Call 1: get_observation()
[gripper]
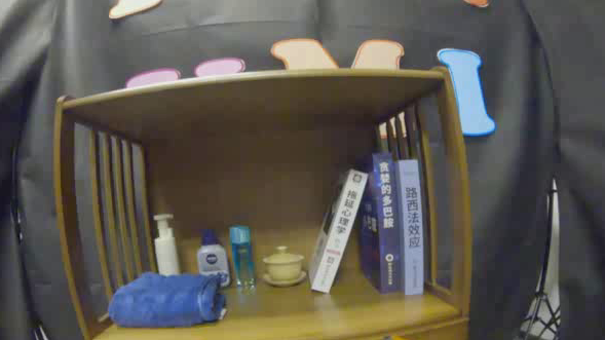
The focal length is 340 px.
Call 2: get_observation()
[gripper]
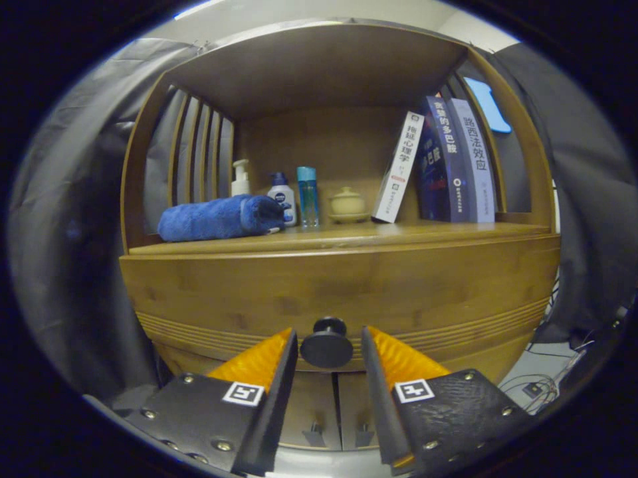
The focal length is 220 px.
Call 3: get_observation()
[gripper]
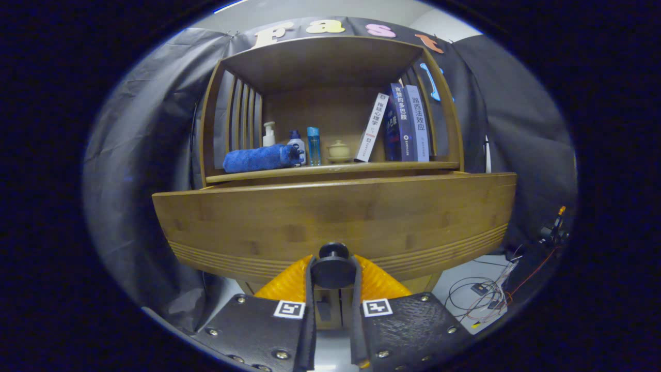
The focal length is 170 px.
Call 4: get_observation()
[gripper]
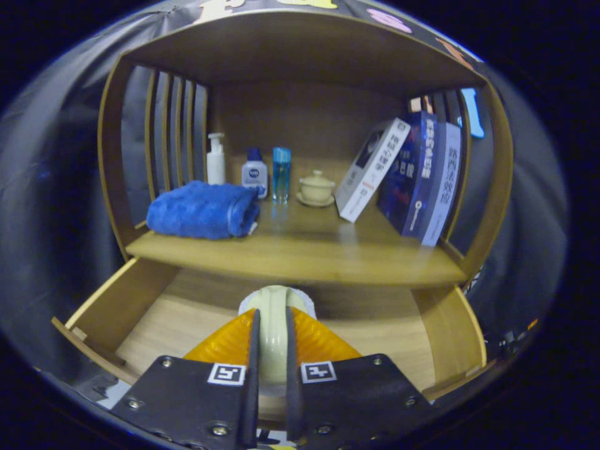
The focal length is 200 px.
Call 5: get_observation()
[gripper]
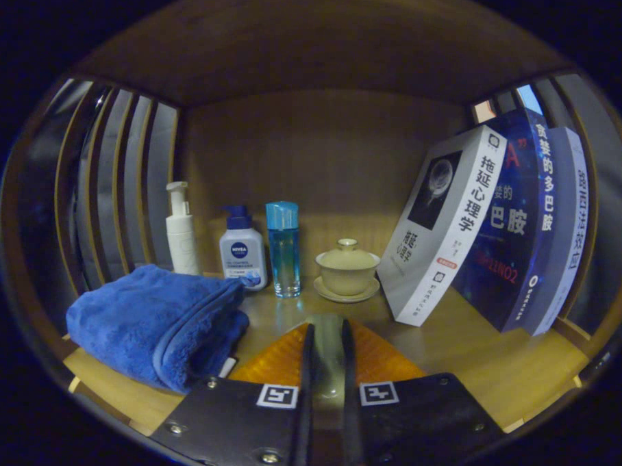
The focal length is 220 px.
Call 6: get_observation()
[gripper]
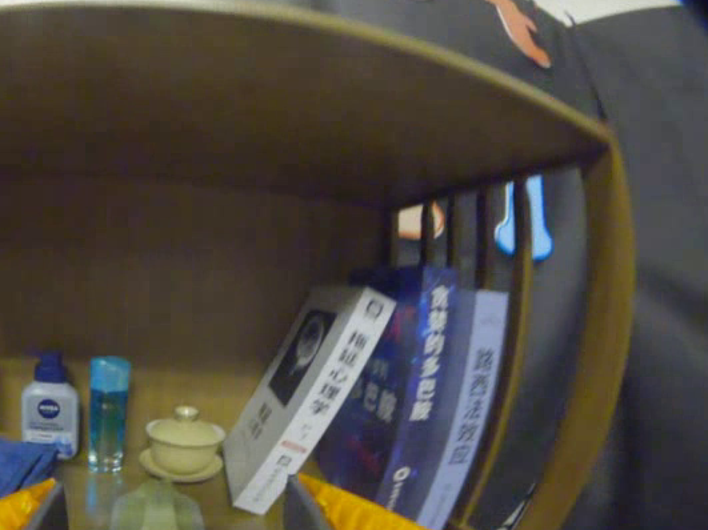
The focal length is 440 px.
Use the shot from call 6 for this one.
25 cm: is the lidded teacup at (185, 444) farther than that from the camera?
Yes.

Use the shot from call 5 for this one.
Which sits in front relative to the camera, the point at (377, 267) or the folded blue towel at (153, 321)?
The folded blue towel at (153, 321).

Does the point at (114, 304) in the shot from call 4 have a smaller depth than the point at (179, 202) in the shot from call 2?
Yes.

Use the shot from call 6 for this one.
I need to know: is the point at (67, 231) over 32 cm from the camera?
Yes.

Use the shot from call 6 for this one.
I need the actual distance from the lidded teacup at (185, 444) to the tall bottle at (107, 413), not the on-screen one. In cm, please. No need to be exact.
Roughly 9 cm.

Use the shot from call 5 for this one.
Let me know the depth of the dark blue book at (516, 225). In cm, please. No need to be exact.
Roughly 15 cm.

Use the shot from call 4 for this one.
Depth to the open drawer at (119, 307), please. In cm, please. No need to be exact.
Roughly 18 cm.

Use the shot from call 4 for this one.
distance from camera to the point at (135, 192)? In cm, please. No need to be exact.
Roughly 51 cm.

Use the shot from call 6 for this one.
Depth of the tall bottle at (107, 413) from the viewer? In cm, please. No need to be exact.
Roughly 34 cm.

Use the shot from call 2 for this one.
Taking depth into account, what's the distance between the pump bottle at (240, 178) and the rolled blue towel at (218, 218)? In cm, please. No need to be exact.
Roughly 26 cm.

